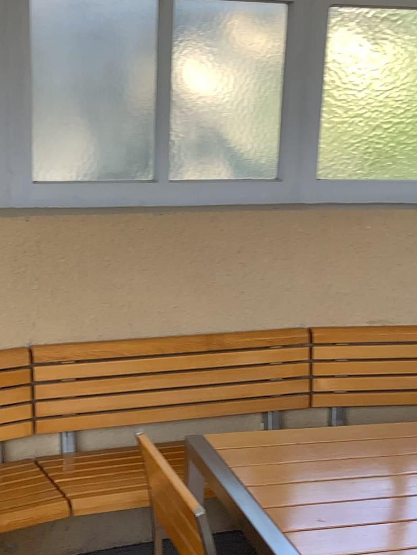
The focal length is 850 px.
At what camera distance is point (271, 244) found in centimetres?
320

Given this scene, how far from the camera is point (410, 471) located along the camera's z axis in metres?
2.20

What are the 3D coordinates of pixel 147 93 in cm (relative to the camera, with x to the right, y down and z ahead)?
(-22, -67, 307)

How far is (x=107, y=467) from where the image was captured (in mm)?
2859

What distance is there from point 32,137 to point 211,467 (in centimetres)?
137

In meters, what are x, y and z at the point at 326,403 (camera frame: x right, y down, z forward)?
(0.45, 0.48, 3.29)

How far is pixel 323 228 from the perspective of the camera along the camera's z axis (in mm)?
3245

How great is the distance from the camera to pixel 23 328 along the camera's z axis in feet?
9.46

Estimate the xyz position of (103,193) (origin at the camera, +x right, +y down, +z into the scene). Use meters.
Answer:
(-0.37, -0.30, 2.97)

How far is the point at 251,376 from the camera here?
3.19m

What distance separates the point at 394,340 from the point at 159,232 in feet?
3.38

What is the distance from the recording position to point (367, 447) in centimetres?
235

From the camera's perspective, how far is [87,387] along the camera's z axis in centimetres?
293

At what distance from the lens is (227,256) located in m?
3.15
